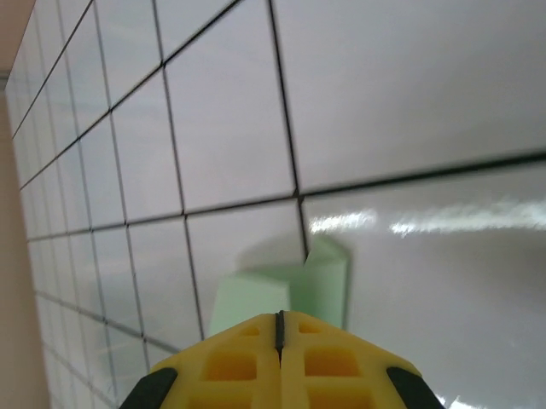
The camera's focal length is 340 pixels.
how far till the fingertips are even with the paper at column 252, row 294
Something like 63 millimeters.
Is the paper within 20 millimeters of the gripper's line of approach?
no
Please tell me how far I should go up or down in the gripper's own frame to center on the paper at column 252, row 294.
The gripper should go 41 millimeters down.
